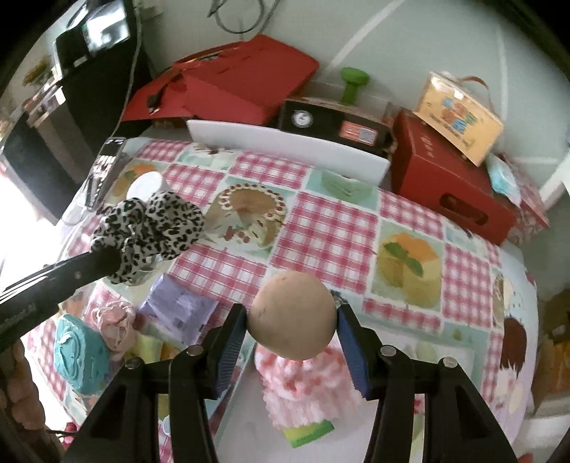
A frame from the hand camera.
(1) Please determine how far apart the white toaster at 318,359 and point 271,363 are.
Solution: Not visible
(2) Find the depth of the beige foam ball.
Solution: Around 0.107 m
